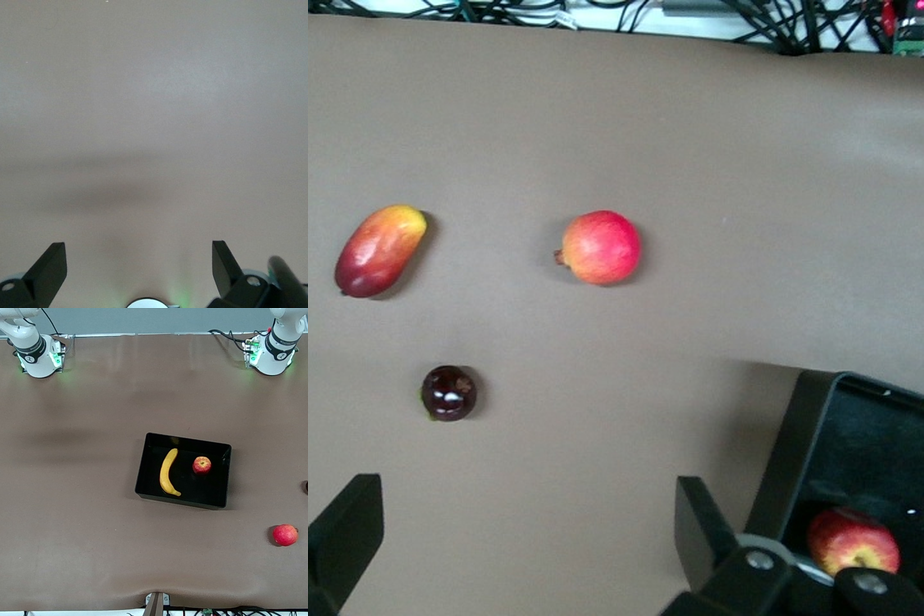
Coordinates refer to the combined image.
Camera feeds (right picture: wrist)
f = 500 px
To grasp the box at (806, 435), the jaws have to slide right.
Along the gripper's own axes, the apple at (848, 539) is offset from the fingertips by 11 inches to the right, 7 inches down and 11 inches forward.
